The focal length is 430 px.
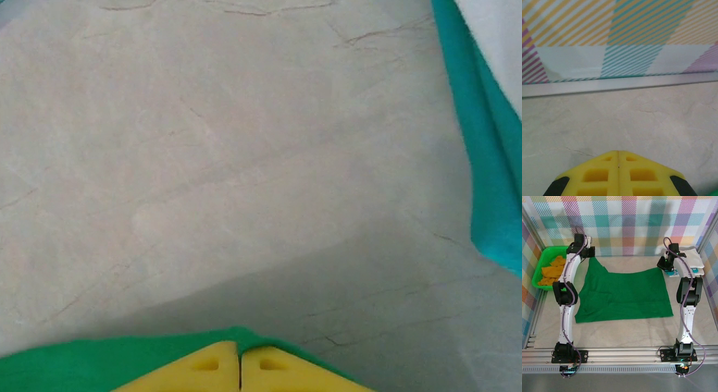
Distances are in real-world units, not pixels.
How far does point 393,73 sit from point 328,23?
0.029 m

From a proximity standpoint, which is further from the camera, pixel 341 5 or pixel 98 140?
pixel 98 140

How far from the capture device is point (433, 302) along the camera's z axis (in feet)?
0.476

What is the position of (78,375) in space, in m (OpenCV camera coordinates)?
(-0.096, 0.094, 0.215)

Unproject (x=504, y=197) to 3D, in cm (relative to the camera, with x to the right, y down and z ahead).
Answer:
(6.1, 0.0, 11.2)

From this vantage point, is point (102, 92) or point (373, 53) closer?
point (373, 53)

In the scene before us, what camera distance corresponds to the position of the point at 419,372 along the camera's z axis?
0.148m

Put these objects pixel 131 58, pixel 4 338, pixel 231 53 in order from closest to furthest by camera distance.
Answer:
1. pixel 231 53
2. pixel 131 58
3. pixel 4 338

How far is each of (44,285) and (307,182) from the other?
6.10 inches

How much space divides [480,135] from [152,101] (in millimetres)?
129

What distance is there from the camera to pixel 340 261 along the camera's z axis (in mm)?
157

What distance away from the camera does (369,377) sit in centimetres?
15.5

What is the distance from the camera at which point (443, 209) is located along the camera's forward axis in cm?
14.2

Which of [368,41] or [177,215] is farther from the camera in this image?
[177,215]

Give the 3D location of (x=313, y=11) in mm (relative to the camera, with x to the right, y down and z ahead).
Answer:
(18, -66, 156)

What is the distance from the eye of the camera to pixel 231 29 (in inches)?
6.64

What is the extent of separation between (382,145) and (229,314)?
0.296ft

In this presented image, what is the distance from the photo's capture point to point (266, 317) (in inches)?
6.69

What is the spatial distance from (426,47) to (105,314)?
179 mm

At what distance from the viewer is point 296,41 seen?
6.24 inches

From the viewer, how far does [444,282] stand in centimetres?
14.3

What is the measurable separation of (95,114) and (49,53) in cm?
4.5

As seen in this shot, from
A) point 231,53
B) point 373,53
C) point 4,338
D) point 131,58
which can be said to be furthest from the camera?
point 4,338
